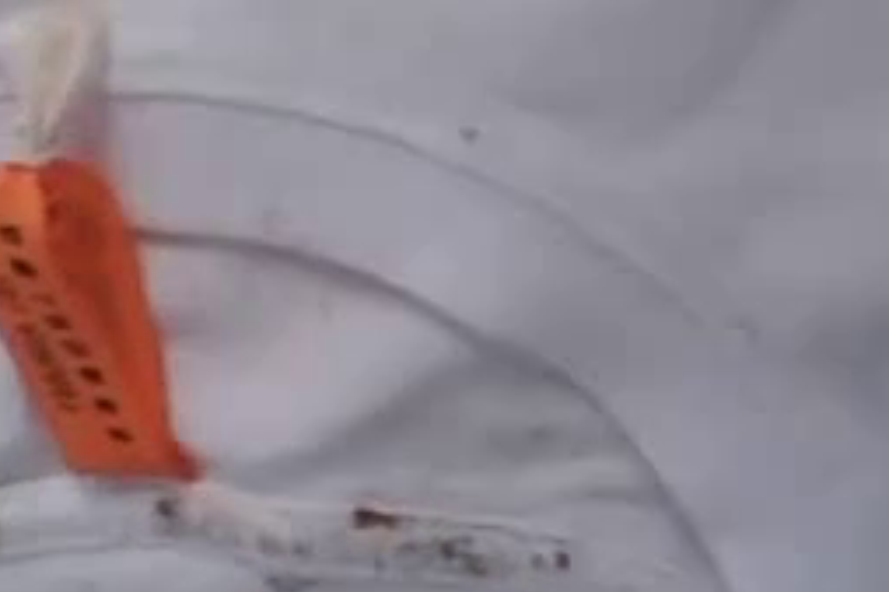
1. Does a rightward nudge carry the orange tag at column 47, row 239 toward the centre or away from the centre of the image?
toward the centre
2. Seen through the back of a slide of this image, which side holds the orange tag at column 47, row 239, right or left?
right
